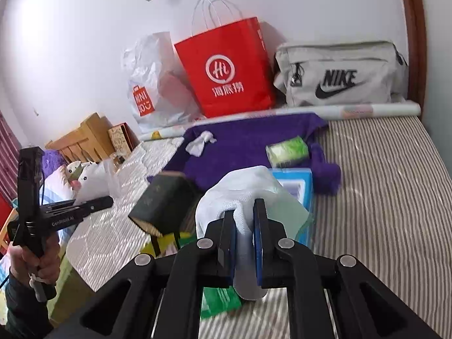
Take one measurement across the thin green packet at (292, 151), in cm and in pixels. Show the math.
Actual size ≈ 8.0 cm
Endpoints: (268, 159), (307, 147)
Apparent size = √((307 − 268)² + (159 − 147)²) = 41 px
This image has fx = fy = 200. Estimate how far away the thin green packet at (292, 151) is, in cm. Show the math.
Depth = focal length × actual size / apparent size = 200 × 8.0 / 41 = 39.0 cm
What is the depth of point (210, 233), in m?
0.088
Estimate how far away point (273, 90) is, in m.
0.571
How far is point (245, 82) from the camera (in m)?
0.533
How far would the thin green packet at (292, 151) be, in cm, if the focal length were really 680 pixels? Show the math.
Depth = focal length × actual size / apparent size = 680 × 8.0 / 41 = 132.7 cm
